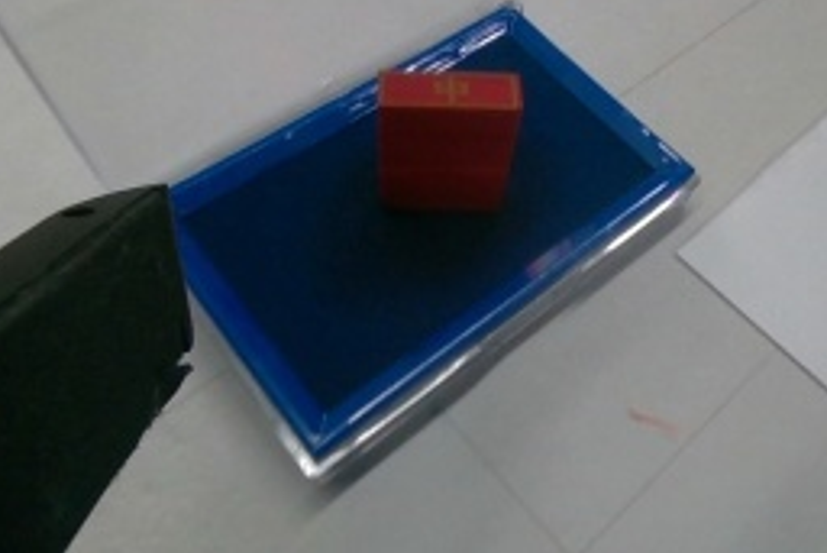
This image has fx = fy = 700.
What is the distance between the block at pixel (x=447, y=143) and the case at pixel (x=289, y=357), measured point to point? ~6.3 centimeters
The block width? ~3.2 centimeters
